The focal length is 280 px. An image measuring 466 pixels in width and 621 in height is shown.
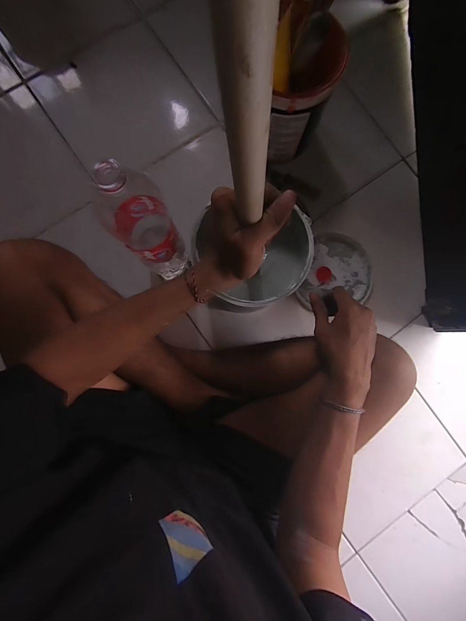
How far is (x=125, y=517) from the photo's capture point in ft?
0.834

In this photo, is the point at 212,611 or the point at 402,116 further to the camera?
the point at 402,116

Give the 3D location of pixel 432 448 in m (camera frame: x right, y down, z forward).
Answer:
(0.410, 0.281, 0.564)

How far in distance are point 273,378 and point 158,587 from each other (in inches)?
11.24

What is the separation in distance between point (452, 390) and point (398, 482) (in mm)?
218

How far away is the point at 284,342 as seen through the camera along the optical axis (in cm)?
44.2

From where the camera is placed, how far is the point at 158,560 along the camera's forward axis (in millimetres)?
224

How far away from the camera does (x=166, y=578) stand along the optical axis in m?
0.213

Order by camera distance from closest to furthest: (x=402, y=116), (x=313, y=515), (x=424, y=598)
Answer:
1. (x=313, y=515)
2. (x=424, y=598)
3. (x=402, y=116)

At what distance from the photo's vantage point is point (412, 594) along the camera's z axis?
0.542 m

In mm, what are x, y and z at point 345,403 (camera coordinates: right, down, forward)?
(147, 120, 360)

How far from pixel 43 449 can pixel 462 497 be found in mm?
751

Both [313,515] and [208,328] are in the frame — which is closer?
[313,515]

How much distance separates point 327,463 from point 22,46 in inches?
42.07

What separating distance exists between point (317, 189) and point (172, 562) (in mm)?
641

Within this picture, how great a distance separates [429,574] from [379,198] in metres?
0.774

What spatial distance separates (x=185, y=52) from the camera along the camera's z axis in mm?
652

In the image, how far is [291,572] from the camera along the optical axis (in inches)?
12.02

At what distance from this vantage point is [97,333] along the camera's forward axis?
0.954 ft

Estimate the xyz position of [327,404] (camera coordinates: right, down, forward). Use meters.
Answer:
(0.127, 0.125, 0.372)

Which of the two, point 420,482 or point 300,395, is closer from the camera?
point 300,395

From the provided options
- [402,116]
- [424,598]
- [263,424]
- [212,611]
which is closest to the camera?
[212,611]

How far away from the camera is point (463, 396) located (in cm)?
57.3
